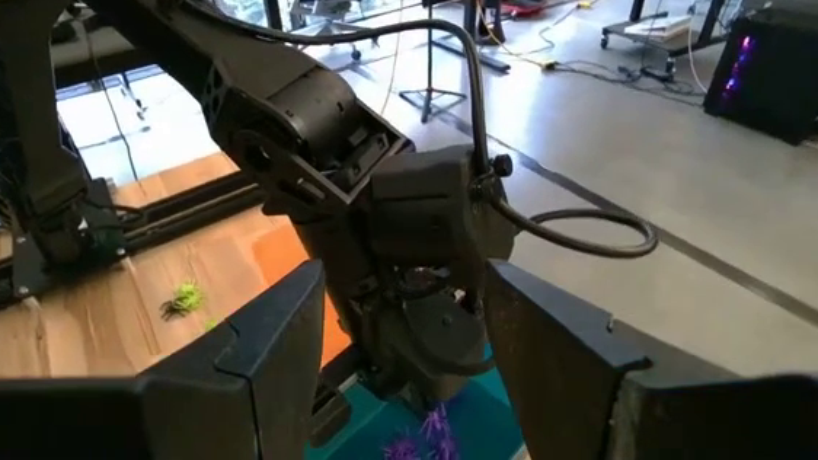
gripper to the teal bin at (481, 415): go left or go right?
Right.
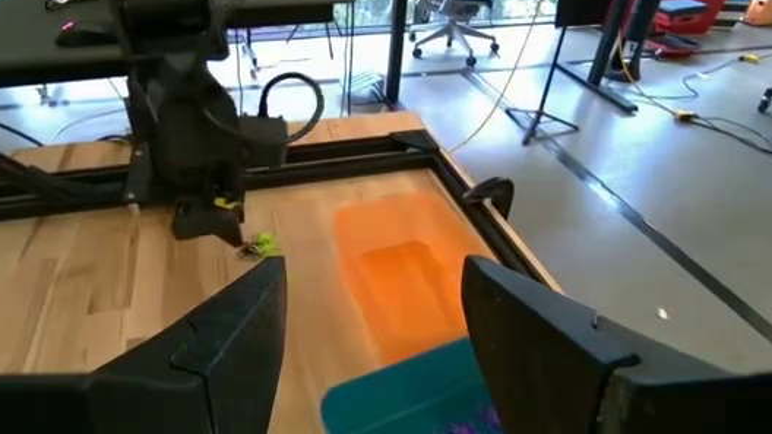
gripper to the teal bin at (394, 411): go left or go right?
Right.
